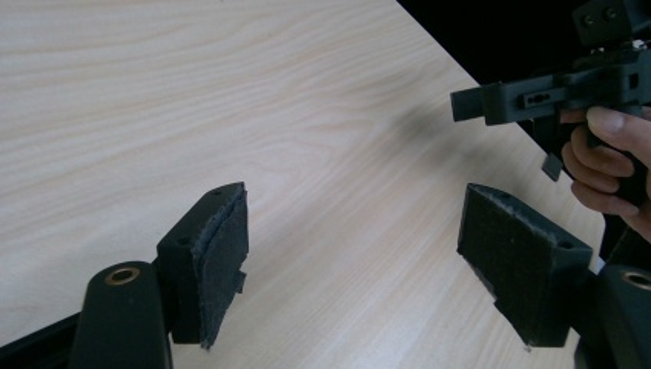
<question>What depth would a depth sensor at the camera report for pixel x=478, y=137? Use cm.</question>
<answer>Maybe 34.3cm.</answer>
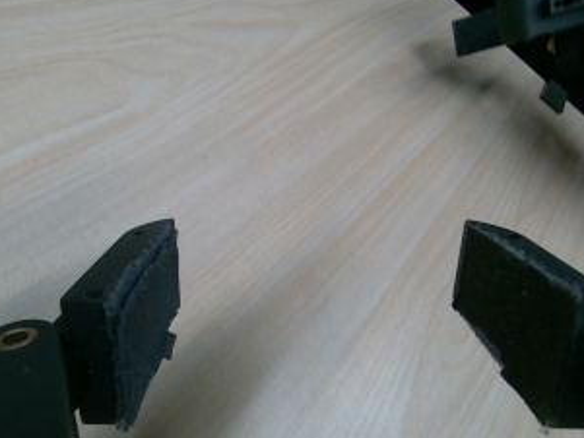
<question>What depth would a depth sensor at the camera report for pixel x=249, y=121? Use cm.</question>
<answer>Maybe 18.7cm.</answer>
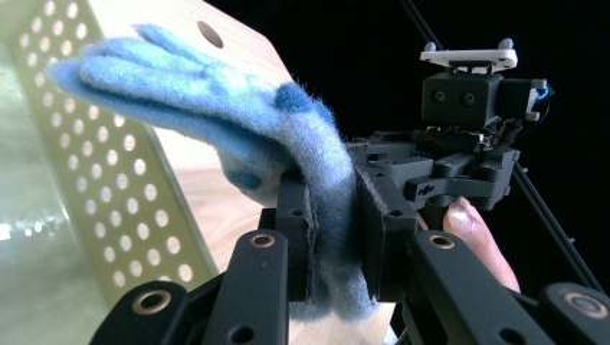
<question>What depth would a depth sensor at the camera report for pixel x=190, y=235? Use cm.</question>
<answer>Maybe 15.5cm.</answer>
